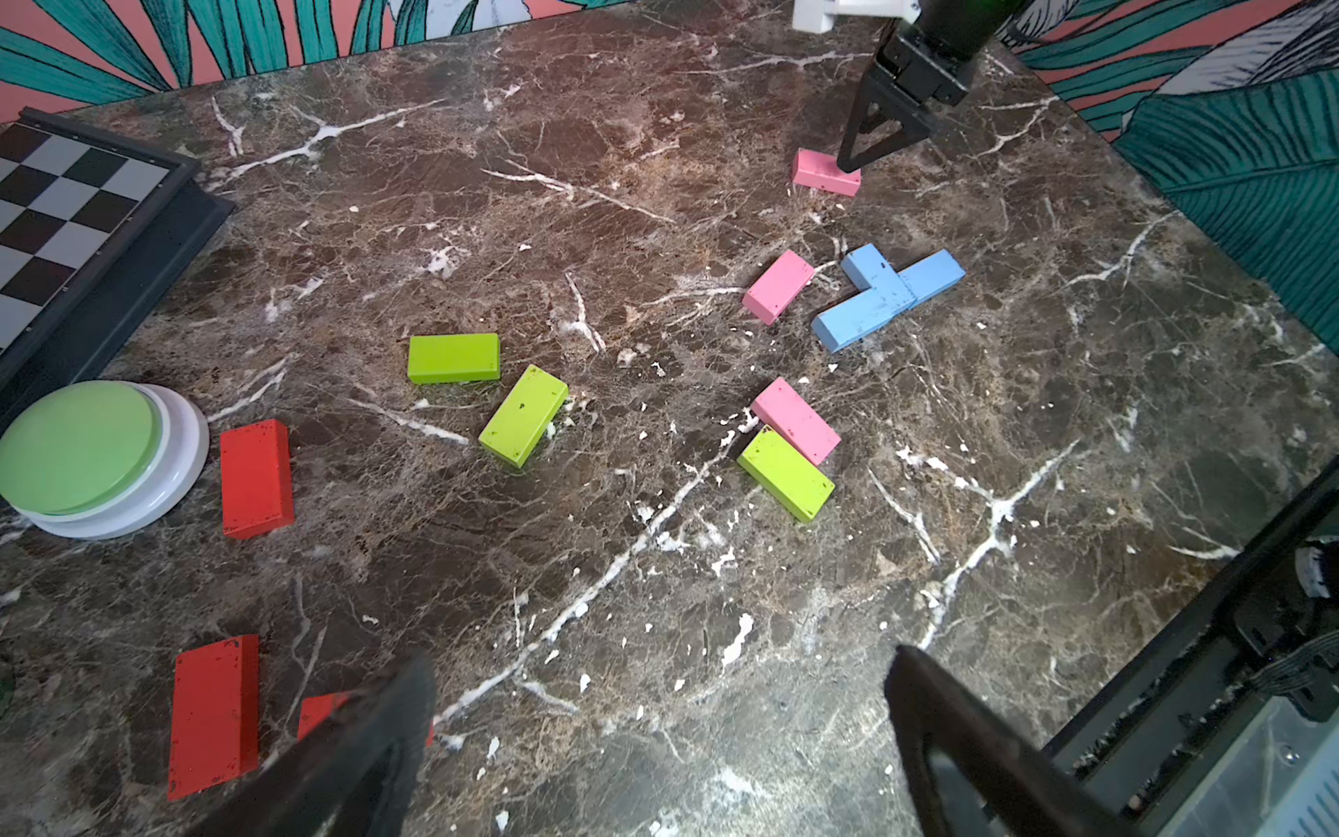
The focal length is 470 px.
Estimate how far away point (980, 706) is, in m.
0.075
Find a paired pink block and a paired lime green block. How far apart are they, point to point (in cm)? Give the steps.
Paired pink block: at (783, 411), depth ≈ 33.5 cm
Paired lime green block: at (778, 466), depth ≈ 31.7 cm
Gap across the image ≈ 3.6 cm
Depth gap = 33.5 − 31.7 = 1.8 cm
Total distance = √(gap across the image² + depth gap²) = √(3.6² + 1.8²) = 4.0 cm
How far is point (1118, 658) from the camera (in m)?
0.311
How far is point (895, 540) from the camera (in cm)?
32.4
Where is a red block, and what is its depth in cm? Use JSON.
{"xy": [216, 695], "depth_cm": 23.5}
